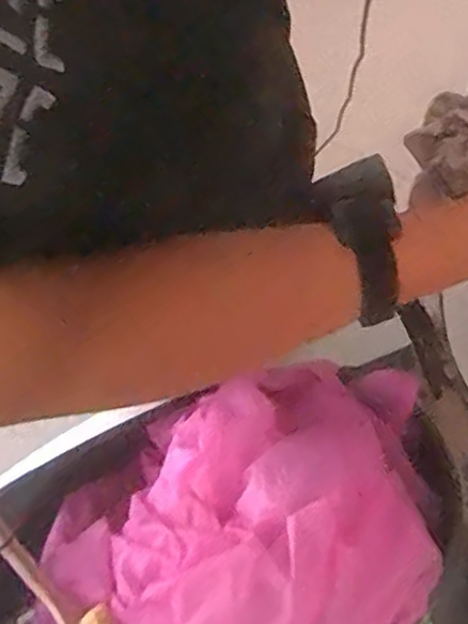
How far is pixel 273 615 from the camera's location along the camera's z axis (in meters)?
0.56

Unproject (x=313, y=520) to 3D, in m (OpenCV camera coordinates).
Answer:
(0.070, 0.169, 0.585)

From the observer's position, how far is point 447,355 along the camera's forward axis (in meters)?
0.72

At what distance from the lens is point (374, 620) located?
1.921ft

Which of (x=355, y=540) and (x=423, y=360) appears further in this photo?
(x=423, y=360)

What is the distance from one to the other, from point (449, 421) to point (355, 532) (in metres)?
0.19

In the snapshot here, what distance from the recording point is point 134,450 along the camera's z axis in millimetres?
921

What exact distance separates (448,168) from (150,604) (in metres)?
0.41

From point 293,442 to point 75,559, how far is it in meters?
0.21

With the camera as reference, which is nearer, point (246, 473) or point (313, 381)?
point (246, 473)

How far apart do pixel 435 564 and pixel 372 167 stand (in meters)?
0.38

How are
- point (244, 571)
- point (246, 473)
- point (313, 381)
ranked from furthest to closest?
1. point (313, 381)
2. point (246, 473)
3. point (244, 571)

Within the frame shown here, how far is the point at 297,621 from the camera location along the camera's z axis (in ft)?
1.85

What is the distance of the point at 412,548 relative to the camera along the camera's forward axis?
0.60 meters

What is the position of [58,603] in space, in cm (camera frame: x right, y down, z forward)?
(-13.4, 22.6, 61.2)

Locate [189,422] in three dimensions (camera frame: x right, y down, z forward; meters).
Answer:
(-0.039, 0.103, 0.694)

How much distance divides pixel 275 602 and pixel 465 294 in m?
0.34

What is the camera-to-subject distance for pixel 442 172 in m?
0.41

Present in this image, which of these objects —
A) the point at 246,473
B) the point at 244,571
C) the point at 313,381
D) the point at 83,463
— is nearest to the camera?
the point at 244,571

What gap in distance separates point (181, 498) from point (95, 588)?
0.301ft

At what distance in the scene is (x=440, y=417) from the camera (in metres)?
0.72

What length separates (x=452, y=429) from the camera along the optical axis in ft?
2.32

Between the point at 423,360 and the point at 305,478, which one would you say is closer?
the point at 305,478
